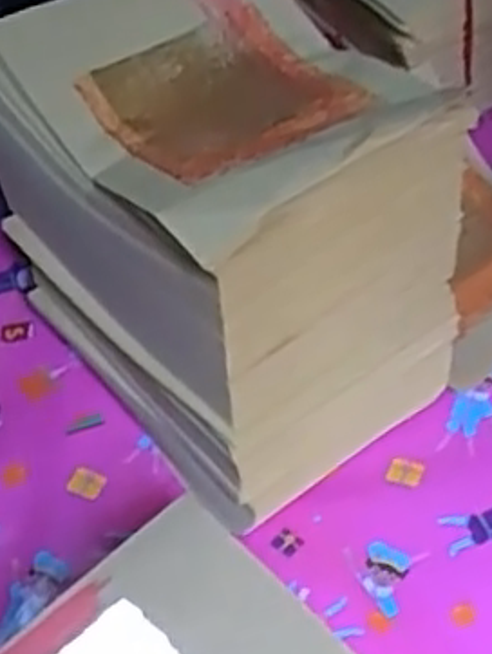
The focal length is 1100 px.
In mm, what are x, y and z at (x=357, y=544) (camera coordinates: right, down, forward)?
(66, 128, 643)

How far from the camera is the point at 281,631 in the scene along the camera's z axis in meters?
0.51

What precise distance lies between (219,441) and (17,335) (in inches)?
9.52

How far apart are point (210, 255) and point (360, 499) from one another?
24.3 cm

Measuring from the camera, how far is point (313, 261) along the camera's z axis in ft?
1.71

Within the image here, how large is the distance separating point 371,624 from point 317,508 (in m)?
0.08

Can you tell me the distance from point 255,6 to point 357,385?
0.22m

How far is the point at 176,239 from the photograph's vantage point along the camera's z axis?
0.49m

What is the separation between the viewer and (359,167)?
0.49 meters

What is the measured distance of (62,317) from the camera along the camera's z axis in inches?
27.69

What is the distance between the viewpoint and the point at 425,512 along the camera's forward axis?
651 mm

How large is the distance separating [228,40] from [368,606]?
324 millimetres

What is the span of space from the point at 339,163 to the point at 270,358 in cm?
11.1

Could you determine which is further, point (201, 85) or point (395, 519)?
point (395, 519)

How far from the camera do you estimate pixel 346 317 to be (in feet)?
1.89

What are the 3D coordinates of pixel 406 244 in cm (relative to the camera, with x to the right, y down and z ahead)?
(8.1, -4.2, 55.6)

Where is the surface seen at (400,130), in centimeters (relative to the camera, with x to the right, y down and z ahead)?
(7.1, -8.9, 50.2)

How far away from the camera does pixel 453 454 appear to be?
673mm

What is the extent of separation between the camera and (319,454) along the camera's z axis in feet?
2.08
